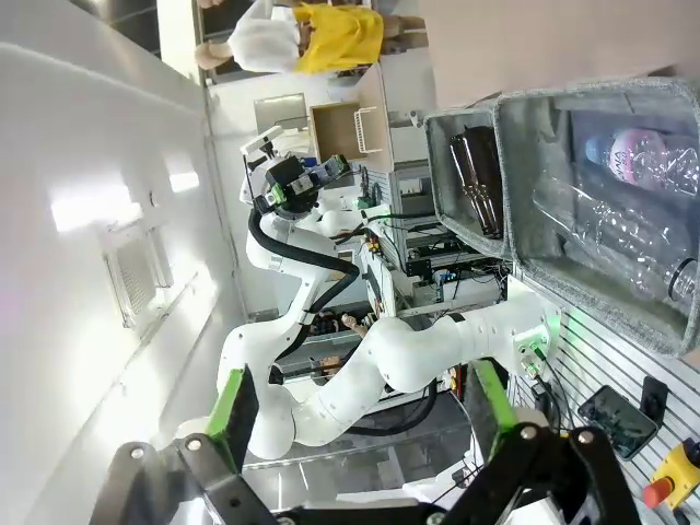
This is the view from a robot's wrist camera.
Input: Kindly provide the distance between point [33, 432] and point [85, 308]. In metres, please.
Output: That's roughly 0.86 m.
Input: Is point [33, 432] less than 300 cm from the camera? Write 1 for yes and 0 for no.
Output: 1
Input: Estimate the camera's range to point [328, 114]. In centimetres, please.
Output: The camera is 237 cm from point [328, 114].
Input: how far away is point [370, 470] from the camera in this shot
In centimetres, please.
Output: Roughly 353 cm.
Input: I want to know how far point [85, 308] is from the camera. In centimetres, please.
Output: The depth is 197 cm.
